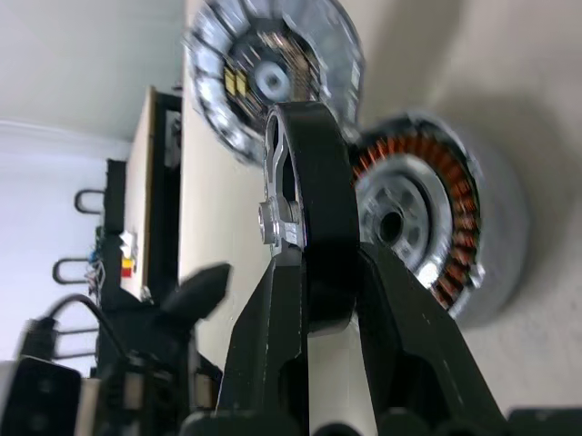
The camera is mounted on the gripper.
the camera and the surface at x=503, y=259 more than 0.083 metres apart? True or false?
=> True
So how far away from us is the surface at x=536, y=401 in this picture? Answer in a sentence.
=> The z-distance from the camera to the surface at x=536, y=401 is 0.126 metres.
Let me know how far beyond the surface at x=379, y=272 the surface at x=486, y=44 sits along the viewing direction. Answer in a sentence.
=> The surface at x=486, y=44 sits deeper in the scene than the surface at x=379, y=272, by 0.068 metres.
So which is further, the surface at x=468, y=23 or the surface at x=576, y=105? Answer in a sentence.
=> Of the two, the surface at x=468, y=23 and the surface at x=576, y=105, the farther is the surface at x=468, y=23.
